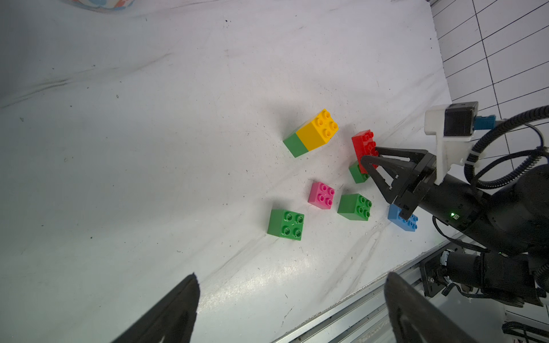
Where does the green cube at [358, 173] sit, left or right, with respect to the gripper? right
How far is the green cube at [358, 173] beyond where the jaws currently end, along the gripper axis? 25 centimetres
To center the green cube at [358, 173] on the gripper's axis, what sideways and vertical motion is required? right: 14 centimetres / down: 7 centimetres
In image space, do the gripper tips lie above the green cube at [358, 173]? no
